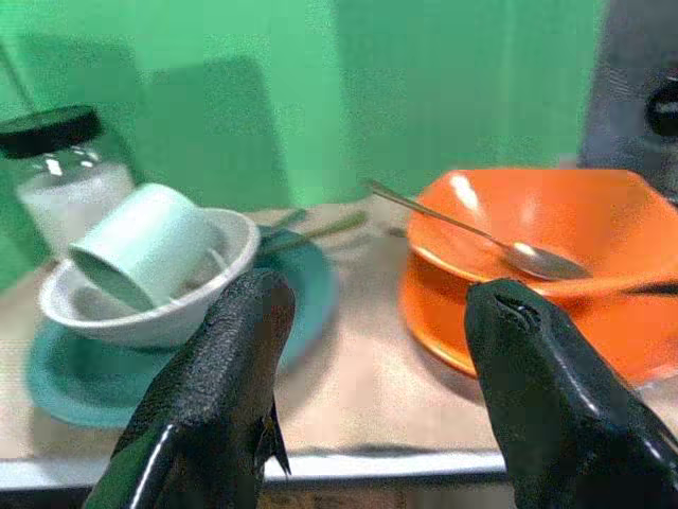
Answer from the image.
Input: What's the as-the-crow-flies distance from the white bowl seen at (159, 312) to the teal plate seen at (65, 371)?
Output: 9.8 centimetres
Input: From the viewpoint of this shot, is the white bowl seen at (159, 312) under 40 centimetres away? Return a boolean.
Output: true
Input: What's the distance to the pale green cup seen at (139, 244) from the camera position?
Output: 30.8 centimetres
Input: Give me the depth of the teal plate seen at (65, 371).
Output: 29.5 centimetres
